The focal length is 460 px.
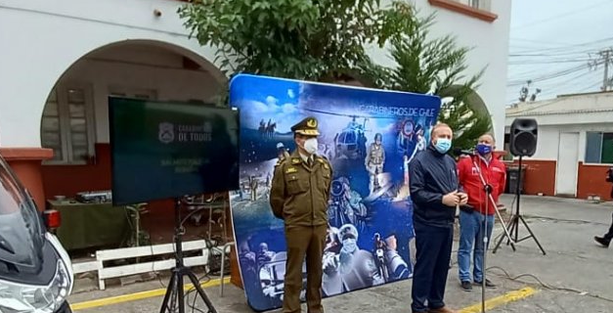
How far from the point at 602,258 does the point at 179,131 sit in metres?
6.78

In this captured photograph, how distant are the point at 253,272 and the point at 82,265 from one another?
2329mm

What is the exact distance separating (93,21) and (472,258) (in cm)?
555

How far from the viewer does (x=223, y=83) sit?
6.91 meters

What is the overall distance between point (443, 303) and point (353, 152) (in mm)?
1900

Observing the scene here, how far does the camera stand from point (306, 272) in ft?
14.4

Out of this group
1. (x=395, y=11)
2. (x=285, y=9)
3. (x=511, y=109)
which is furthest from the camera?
(x=511, y=109)

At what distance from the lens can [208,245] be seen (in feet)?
18.9

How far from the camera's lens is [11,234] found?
7.16ft

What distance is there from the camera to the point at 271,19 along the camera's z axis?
5.37 m

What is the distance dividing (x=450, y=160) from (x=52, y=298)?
11.4 ft

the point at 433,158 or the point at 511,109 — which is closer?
the point at 433,158

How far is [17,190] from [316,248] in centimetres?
247

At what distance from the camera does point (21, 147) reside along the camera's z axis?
524cm

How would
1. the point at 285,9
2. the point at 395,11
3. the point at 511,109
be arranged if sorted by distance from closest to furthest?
the point at 285,9 < the point at 395,11 < the point at 511,109

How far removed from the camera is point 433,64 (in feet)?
24.7

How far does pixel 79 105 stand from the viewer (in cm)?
836

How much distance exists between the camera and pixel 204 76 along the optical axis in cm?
945

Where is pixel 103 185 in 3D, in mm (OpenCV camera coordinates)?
(-3746, 539, 8495)

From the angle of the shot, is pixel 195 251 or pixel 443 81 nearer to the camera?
pixel 195 251

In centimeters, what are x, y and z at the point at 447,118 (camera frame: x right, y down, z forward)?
(231, -61, 747)

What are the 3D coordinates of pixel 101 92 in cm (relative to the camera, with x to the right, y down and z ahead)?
(-372, -115, 842)

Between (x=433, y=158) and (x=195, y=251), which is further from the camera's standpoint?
(x=195, y=251)
